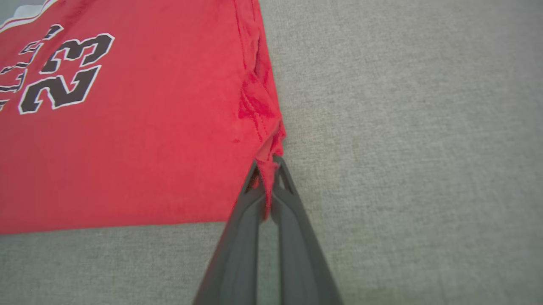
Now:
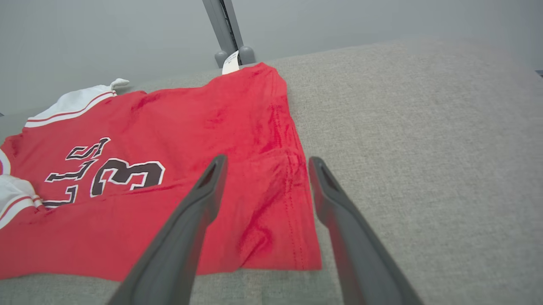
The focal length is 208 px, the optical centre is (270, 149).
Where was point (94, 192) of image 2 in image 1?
[45, 70]
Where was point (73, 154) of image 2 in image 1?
[27, 49]
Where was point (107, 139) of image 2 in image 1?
[59, 26]
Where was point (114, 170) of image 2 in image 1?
[67, 49]
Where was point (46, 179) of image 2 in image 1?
[0, 74]
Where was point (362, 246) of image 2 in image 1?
on the gripper
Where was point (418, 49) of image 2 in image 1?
out of view
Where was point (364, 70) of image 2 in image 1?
out of view
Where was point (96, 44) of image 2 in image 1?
out of view
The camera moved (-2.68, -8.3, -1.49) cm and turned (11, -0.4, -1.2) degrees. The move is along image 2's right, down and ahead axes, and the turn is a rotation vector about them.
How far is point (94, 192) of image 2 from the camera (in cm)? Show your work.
Same point in image 1: (45, 70)
Lens distortion: too large to triangulate
Depth ≈ 20.0 cm
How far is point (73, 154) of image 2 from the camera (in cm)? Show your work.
Same point in image 1: (27, 49)
Lens distortion: too large to triangulate
Depth ≈ 24.7 cm
